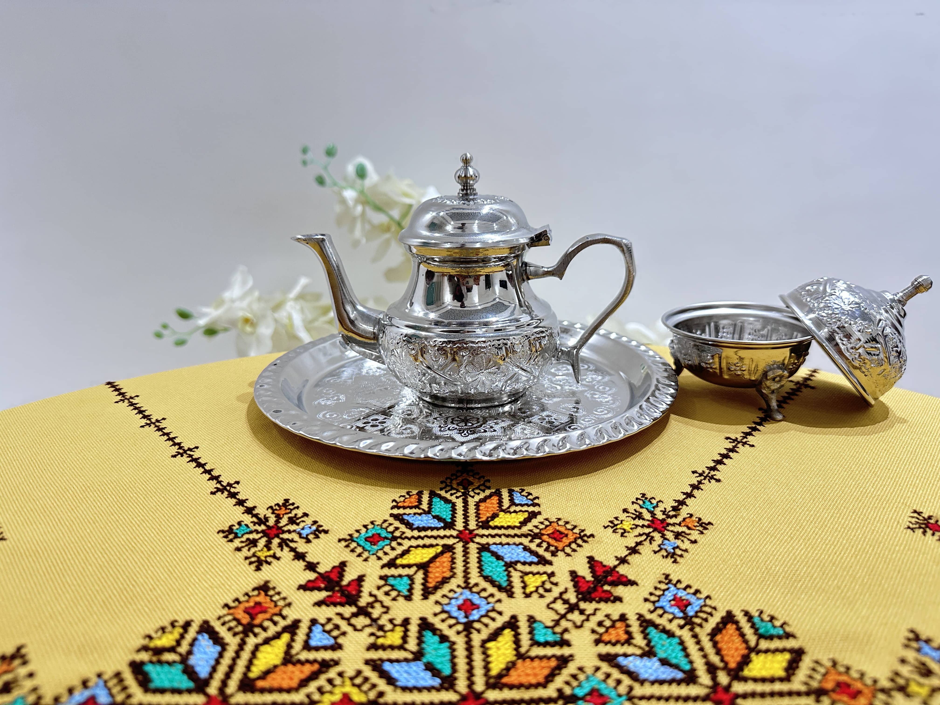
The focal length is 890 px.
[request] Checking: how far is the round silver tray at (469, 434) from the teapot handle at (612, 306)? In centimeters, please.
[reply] I get 12.8 centimeters.
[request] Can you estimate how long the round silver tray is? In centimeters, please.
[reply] Best guess, 28.9 centimeters.
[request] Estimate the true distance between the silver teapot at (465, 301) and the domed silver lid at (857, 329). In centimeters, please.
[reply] They're about 25.5 centimeters apart.
